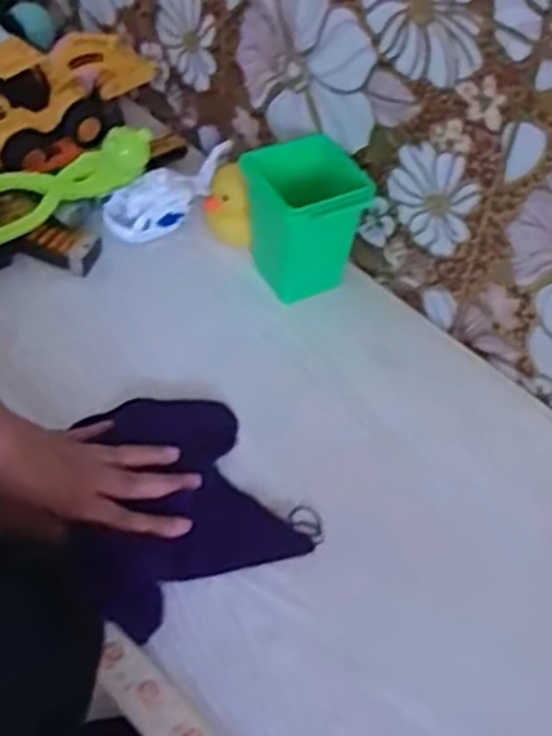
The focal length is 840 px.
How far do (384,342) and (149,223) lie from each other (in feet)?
0.762

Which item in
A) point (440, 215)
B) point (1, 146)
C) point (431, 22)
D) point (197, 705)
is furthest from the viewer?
point (1, 146)

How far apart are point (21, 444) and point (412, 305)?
1.200ft

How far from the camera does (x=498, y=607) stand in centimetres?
56.3

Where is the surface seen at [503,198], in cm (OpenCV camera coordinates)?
(16.7, -12.4, 60.4)

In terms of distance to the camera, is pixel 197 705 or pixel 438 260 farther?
pixel 438 260

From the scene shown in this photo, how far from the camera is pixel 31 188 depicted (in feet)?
2.422

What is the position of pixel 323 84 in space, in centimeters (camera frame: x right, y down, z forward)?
(3.9, -23.0, 68.1)

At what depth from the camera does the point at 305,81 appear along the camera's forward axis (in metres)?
0.696

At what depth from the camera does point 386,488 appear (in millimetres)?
618

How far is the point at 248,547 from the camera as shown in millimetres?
581

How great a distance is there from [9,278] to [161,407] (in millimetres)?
189

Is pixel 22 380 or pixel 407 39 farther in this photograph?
pixel 22 380

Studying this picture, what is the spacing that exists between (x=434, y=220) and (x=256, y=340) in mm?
177

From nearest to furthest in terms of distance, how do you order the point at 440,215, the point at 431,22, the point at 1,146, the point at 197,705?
the point at 197,705 < the point at 431,22 < the point at 440,215 < the point at 1,146

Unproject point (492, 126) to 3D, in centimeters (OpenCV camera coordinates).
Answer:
(15.1, -16.8, 57.7)

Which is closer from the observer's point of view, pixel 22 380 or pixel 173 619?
pixel 173 619

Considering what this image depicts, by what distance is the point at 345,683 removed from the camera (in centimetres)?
53.5

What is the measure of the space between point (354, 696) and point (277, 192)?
37.8cm

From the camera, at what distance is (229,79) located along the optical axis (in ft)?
2.563

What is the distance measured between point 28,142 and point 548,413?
53.0 cm

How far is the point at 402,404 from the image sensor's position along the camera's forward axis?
669mm

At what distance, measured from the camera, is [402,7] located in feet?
1.913
